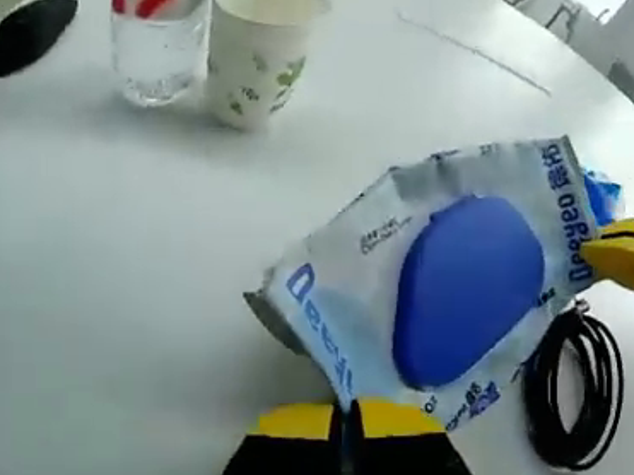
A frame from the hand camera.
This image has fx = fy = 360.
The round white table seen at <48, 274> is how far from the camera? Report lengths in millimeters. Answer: That's 139 millimeters.
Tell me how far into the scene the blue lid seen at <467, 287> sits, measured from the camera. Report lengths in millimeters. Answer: The blue lid seen at <467, 287> sits about 150 millimeters away.
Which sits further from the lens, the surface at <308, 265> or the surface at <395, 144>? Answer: The surface at <395, 144> is deeper.
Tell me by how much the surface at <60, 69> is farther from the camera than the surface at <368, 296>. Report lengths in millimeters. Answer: About 69 millimeters further away.
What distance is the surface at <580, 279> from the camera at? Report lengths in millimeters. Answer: The depth is 179 millimeters.
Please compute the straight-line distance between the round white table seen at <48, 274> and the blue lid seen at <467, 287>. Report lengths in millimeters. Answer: Somewhere around 198 millimeters.
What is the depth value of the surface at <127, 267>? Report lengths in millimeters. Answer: The surface at <127, 267> sits about 154 millimeters away.
